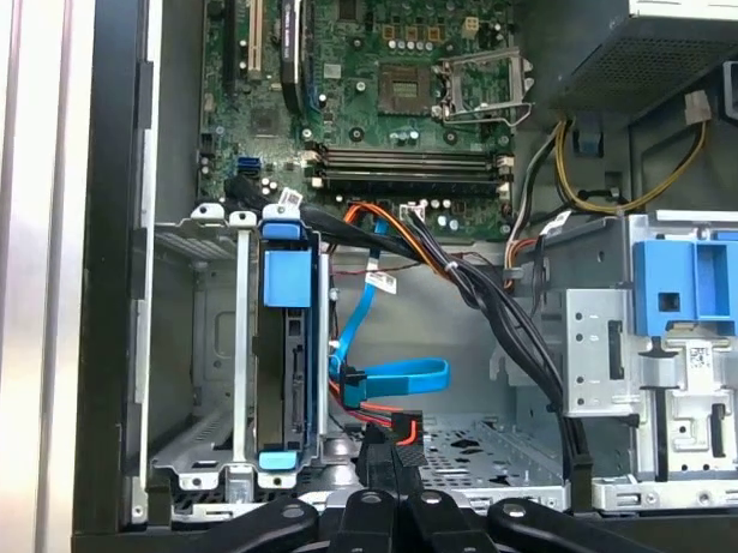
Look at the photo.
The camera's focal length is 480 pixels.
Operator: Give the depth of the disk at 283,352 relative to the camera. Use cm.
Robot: 22.3 cm
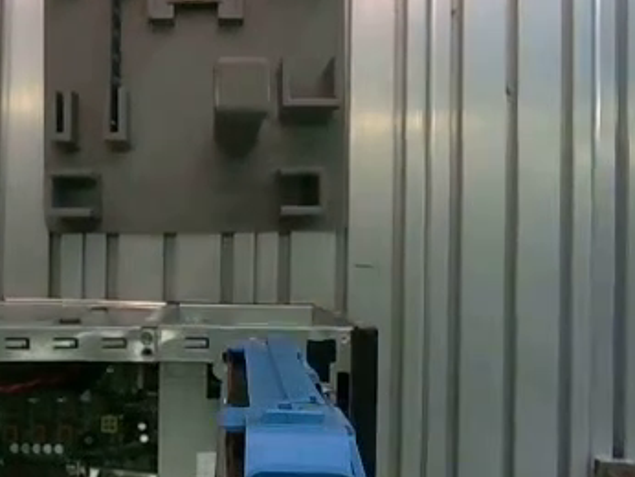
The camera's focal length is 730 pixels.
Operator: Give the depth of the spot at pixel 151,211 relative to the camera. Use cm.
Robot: 49.0 cm
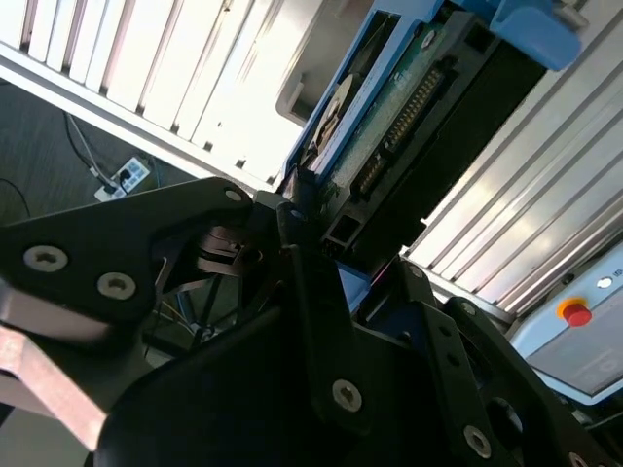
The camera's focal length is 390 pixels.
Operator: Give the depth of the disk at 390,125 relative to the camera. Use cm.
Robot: 10.7 cm
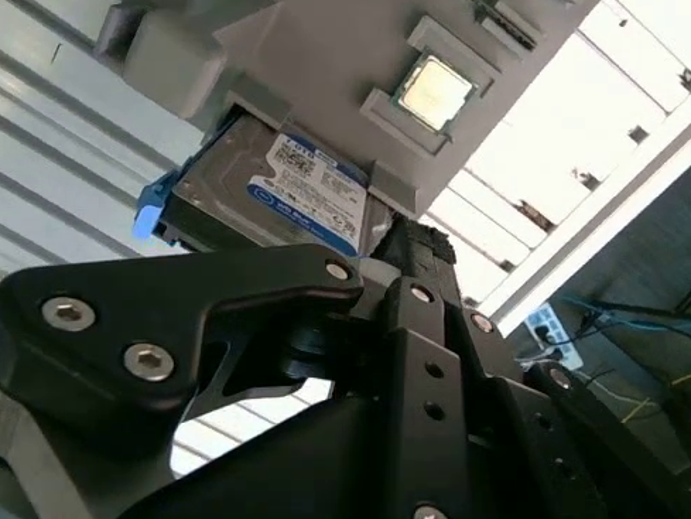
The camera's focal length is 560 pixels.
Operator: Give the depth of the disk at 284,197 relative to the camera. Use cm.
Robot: 26.7 cm
